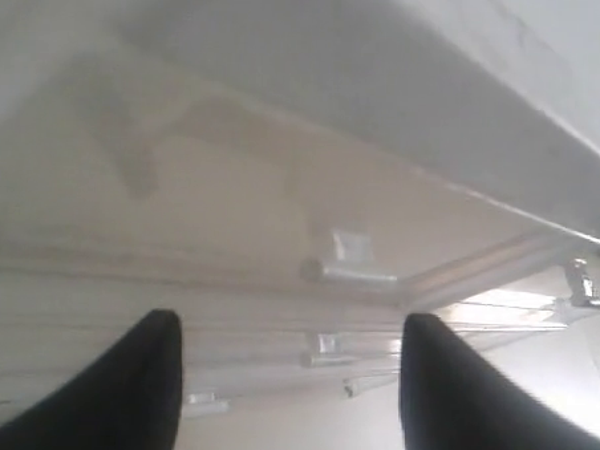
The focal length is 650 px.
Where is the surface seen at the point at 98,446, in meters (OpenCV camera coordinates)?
(-0.023, 0.025, 0.074)

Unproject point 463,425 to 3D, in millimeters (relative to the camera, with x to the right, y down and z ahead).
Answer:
(22, 27, 90)

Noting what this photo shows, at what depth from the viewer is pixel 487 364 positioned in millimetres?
96

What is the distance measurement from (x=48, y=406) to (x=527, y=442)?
57 mm

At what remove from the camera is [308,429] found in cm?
37.8

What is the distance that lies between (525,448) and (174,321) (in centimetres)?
6.2

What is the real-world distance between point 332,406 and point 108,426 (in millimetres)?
336

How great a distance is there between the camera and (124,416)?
85 mm

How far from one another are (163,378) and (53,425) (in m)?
0.027

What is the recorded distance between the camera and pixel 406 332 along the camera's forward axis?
118 mm

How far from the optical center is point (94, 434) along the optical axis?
76mm

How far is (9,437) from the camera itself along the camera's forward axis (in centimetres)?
7.6

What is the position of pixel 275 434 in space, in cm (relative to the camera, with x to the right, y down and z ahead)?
(-1.3, 11.3, 35.6)

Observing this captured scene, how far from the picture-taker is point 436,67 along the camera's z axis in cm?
6.8

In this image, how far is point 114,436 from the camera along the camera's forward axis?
0.264 ft

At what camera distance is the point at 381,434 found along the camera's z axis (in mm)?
425

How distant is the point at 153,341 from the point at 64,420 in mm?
24
